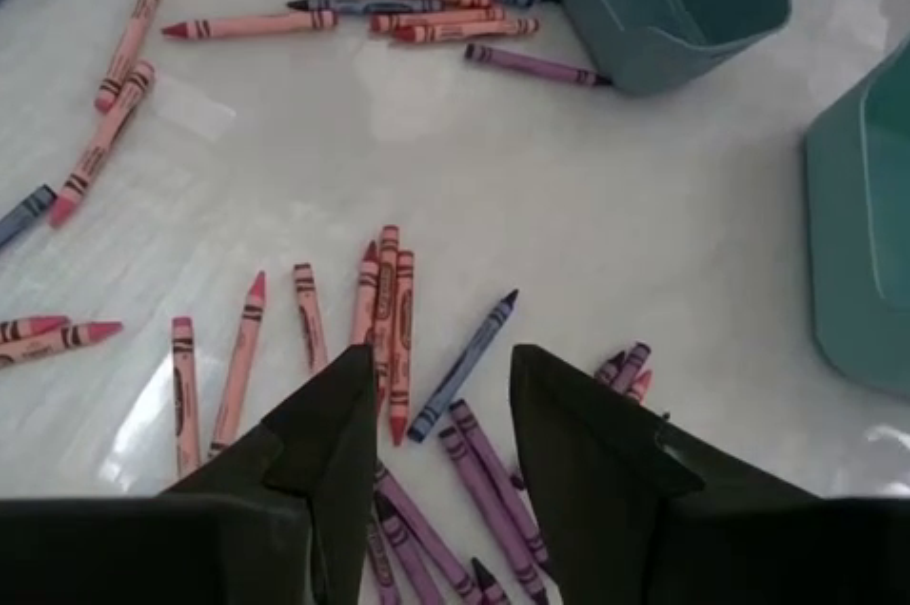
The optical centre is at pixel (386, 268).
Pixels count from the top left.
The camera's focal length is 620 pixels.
Input: where is the dark blue-grey wax crayon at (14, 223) relative to the camera? answer as x, y, z in inches, using x right, y down, z forward.
Output: (-6.3, -0.8, 10.3)
